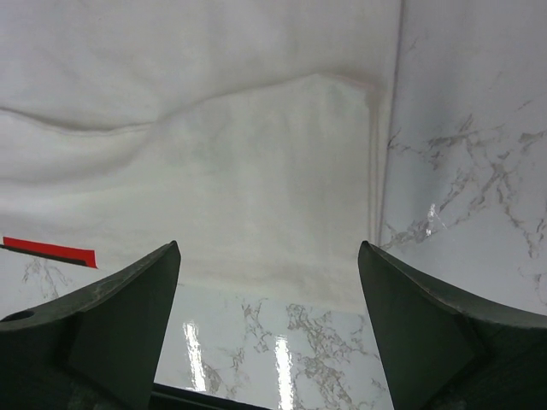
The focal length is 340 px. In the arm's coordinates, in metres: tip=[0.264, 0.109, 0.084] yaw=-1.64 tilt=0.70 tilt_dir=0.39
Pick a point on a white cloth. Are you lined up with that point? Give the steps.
White cloth: at (251, 177)
Where the gripper would land if it went straight down: (308, 211)
Offset right in the image ≈ -0.039 m
Offset up in the image ≈ 0.020 m
Image right, in the arm's axes = (cos(yaw), sin(yaw)) = (cos(-1.64), sin(-1.64)) = (-0.069, -0.998)
Image up, in the arm's axes = (-sin(yaw), cos(yaw)) = (0.998, -0.069)
Move = offset right · image right + offset up · image up = -0.039 · (-0.069, -0.998) + 0.020 · (0.998, -0.069) = (0.023, 0.038) m
Goal = tip + move = (0.264, 0.109) + (0.023, 0.038) = (0.287, 0.147) m
Length of the move = √(0.023² + 0.038²) = 0.044 m
Lined up (within 0.02 m)? 0.044 ≥ 0.02, so no
